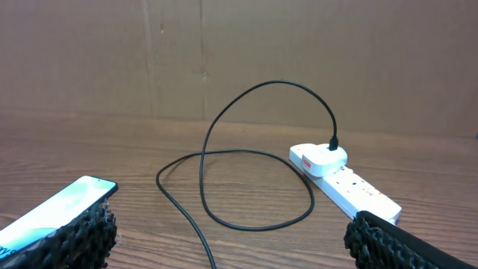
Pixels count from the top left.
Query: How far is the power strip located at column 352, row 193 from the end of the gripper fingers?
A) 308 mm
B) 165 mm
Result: A)
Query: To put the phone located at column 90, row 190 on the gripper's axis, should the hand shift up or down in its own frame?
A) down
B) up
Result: A)
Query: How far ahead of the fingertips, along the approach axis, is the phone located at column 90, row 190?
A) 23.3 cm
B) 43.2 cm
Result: A)
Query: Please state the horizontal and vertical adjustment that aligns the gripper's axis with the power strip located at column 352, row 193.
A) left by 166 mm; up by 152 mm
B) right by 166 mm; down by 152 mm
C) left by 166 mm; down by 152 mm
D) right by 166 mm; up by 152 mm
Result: B)
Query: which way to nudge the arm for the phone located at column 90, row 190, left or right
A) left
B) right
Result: A)
